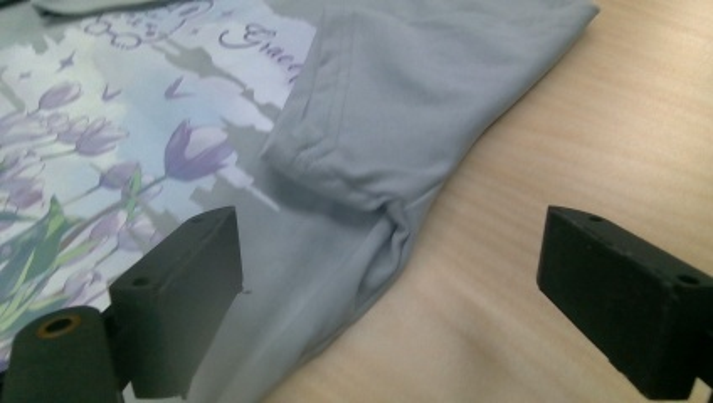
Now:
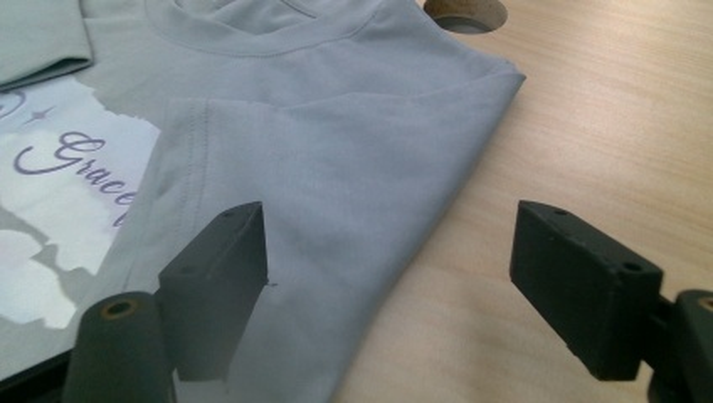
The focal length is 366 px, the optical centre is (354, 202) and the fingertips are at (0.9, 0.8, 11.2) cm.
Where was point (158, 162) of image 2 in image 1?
[319, 45]
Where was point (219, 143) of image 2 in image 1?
[362, 37]
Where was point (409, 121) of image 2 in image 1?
[503, 33]
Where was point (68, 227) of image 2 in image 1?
[258, 80]
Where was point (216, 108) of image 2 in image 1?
[359, 13]
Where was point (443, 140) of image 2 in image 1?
[528, 46]
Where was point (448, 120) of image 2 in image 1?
[533, 33]
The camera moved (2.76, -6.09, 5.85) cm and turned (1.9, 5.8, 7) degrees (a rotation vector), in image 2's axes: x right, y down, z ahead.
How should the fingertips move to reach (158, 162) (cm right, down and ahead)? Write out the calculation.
Match in image 1: (319, 45)
Lens distortion: small
Corrected for the turn = (319, 45) rotated by (-1.9, -5.8, -7) degrees = (264, 64)
Parallax in x = 264 - 158 = 106 px
Pixels from centre = 264 - 354 = -90 px
Depth = (focal length * move right - pixels from centre * move ahead) / parallax = (366 * 2.76 - (-90) * 5.85) / 106 = (1010.16 - (-526.5)) / 106 = 1536.66 / 106 = 14.5 cm
Right of the camera = (x - centre x) * depth / focal length = (158 - 354) * 14.5 / 366 = -7.8 cm
Down from the camera = (y - centre y) * depth / focal length = (162 - 202) * 14.5 / 366 = -1.6 cm
Offset = (right, down, depth) - fingertips = (-7.8, -1.6, 14.5) - (0.9, 0.8, 11.2) = (-8.7, -2.4, 3.3) cm
Between the fingers? no
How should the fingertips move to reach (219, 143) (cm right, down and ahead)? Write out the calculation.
Match in image 1: (362, 37)
Lens distortion: small
Corrected for the turn = (362, 37) rotated by (-1.9, -5.8, -7) degrees = (306, 53)
Parallax in y = 53 - 143 = -90 px
Pixels from centre = 53 - 202 = -149 px
Depth = (focal length * move down - pixels from centre * move ahead) / parallax = (366 * (-6.09) - (-149) * 5.85) / (-90) = (-2228.94 - (-871.65)) / (-90) = -1357.29 / (-90) = 15.1 cm
Right of the camera = (x - centre x) * depth / focal length = (219 - 354) * 15.1 / 366 = -5.6 cm
Down from the camera = (y - centre y) * depth / focal length = (143 - 202) * 15.1 / 366 = -2.4 cm
Offset = (right, down, depth) - fingertips = (-5.6, -2.4, 15.1) - (0.9, 0.8, 11.2) = (-6.5, -3.2, 3.9) cm
Between the fingers? no
